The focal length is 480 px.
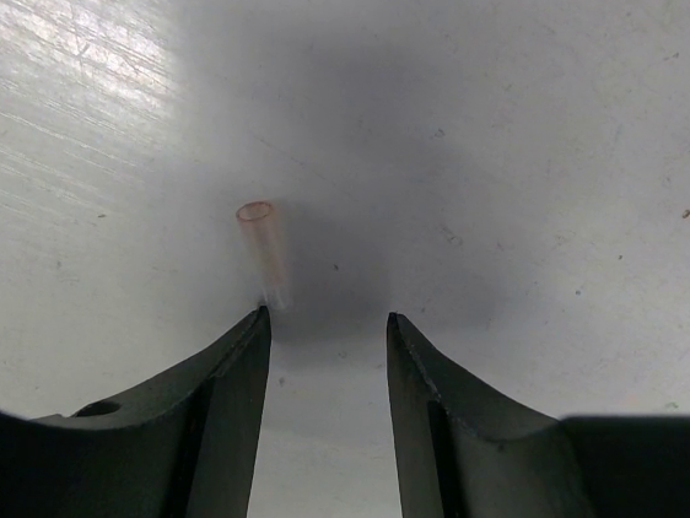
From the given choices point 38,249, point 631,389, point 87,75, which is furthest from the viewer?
point 631,389

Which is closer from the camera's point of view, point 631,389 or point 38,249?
point 38,249

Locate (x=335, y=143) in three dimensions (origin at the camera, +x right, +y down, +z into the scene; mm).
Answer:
(-2, -29, 122)

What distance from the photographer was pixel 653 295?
0.546ft

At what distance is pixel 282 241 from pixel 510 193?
0.066m

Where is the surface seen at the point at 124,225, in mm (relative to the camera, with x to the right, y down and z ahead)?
(-59, -9, 128)

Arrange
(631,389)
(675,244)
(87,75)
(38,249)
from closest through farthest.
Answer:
1. (87,75)
2. (38,249)
3. (675,244)
4. (631,389)

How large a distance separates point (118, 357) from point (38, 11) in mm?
99

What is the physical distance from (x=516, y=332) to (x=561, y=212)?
0.156 ft

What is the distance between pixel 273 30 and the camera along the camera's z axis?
0.348ft

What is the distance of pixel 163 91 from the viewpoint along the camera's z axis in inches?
4.35

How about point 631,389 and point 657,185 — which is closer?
point 657,185

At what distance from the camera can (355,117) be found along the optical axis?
0.119 m

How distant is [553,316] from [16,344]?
0.174 metres

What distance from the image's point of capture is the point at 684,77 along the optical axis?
12.3cm

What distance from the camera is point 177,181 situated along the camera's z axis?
12.3 cm

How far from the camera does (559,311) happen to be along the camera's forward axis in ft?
0.541

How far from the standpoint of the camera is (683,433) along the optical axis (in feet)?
0.106

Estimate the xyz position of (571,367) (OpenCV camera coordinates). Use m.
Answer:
(0.087, 0.042, 0.183)

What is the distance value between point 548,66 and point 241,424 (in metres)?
0.113

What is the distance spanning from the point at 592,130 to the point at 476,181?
0.109ft

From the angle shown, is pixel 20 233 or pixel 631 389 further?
pixel 631 389

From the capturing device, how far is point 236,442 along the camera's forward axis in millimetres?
104
